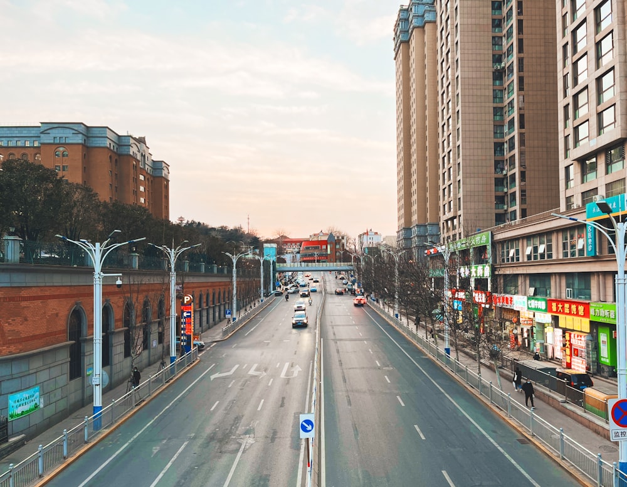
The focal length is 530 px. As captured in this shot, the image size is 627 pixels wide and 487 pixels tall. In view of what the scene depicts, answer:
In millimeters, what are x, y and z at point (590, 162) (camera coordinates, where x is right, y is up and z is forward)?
(18321, 5374, 35312)

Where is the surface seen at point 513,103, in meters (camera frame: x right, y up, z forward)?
(23.23, 16.30, 62.06)

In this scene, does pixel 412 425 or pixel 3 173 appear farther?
pixel 3 173

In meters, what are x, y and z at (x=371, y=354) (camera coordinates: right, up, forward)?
(4.35, -8.30, 40.00)

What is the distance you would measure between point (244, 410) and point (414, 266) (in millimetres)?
46901

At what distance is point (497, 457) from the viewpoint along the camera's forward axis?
1766cm

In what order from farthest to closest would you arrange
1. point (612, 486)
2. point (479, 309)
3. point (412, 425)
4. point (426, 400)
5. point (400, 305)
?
1. point (400, 305)
2. point (479, 309)
3. point (426, 400)
4. point (412, 425)
5. point (612, 486)

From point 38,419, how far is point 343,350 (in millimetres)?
24262

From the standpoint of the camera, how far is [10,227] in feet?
97.5

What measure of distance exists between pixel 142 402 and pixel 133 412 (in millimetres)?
1552

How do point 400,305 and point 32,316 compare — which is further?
point 400,305

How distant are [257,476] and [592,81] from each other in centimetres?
3185

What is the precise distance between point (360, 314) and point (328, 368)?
123 feet

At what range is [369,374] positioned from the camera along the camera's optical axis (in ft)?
106

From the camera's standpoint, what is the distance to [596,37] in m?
33.9

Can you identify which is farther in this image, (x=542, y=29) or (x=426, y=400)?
(x=542, y=29)

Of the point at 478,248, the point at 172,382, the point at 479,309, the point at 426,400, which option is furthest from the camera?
the point at 478,248

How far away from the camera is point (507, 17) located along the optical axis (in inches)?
2501

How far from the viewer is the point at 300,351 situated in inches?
1646

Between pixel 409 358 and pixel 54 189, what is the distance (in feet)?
84.8

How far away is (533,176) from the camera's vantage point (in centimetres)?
6122

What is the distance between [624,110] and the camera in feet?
101

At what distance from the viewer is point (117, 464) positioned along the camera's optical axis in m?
17.6
